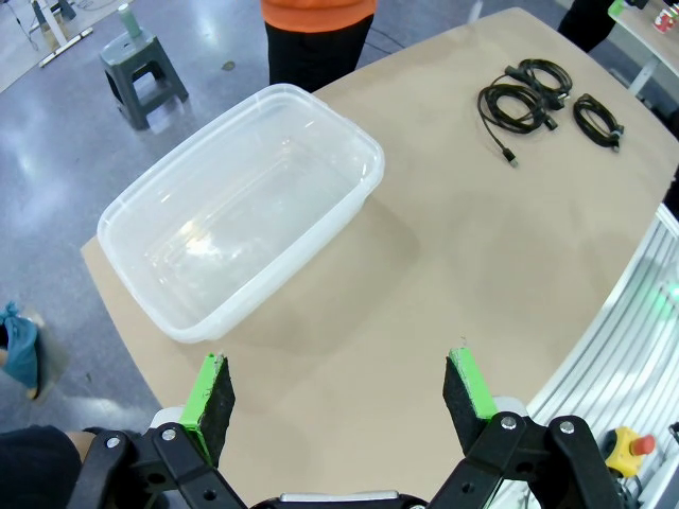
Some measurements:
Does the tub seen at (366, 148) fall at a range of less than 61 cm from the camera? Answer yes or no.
Yes
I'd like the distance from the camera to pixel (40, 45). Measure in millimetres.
2043 mm
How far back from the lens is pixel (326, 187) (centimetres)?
55.6 cm
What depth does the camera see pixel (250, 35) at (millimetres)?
2020 mm
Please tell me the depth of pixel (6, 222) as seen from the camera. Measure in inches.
60.8 in
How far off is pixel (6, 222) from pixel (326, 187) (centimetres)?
205.8 cm
